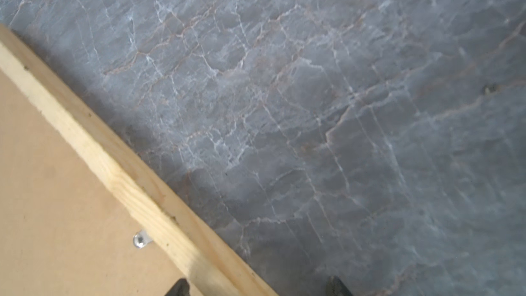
The separation between the fingertips and the strip at [127, 182] measures 8 cm.
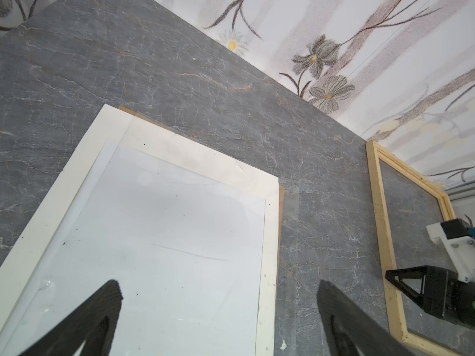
The separation between the fingertips and the cream mat board at [29, 246] measures 21 cm.
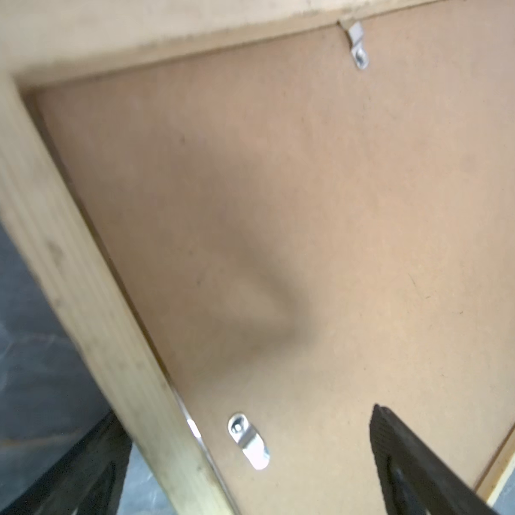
The separation between the fingertips and the backing at [318, 223] measures 8 cm.
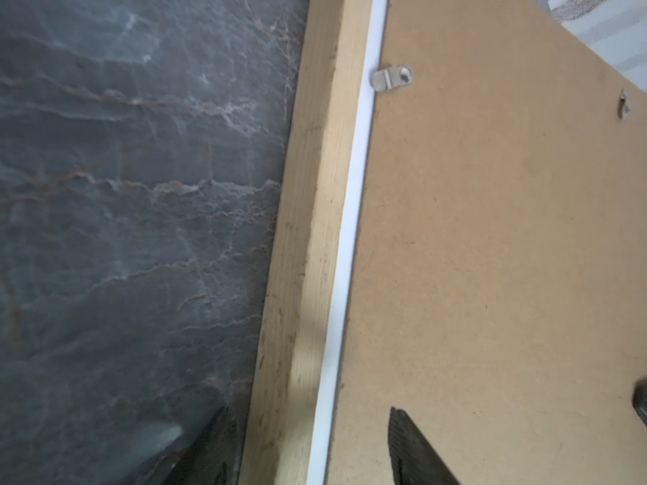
The separation between the fingertips and the metal clip at [391, 77] measures 13 cm.
